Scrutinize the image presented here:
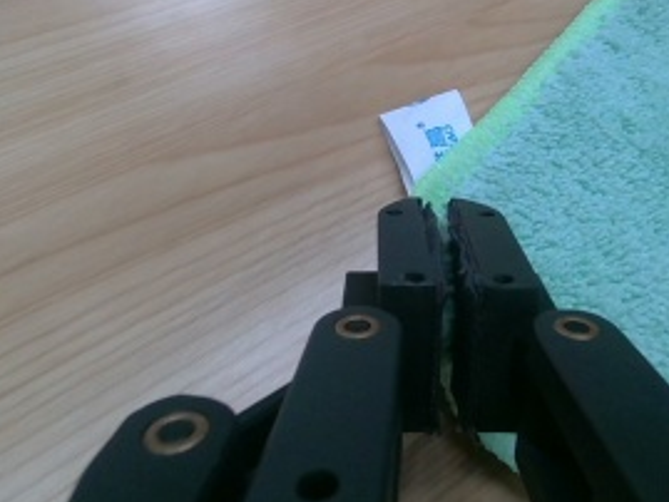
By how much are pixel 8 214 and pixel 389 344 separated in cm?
9.3

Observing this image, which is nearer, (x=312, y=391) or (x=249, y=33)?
(x=312, y=391)

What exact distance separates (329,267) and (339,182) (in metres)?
0.021

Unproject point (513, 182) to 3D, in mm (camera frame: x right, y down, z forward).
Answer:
(38, -14, 111)

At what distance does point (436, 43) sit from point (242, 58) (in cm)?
5.1

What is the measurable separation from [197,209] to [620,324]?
0.293 ft

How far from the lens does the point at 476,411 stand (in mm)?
79

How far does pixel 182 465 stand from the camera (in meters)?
0.058

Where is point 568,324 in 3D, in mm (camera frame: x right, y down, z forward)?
(32, 10, 71)

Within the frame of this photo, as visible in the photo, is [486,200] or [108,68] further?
[108,68]

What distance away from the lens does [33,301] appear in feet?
0.369

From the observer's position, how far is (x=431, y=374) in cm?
7.9

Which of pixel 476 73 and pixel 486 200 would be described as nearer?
pixel 486 200

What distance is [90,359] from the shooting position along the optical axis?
10.7cm

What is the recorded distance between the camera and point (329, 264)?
0.379 ft

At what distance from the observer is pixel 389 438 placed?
56 mm

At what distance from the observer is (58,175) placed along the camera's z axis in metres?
0.126

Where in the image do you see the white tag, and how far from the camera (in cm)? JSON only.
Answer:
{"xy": [429, 140], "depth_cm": 12.7}
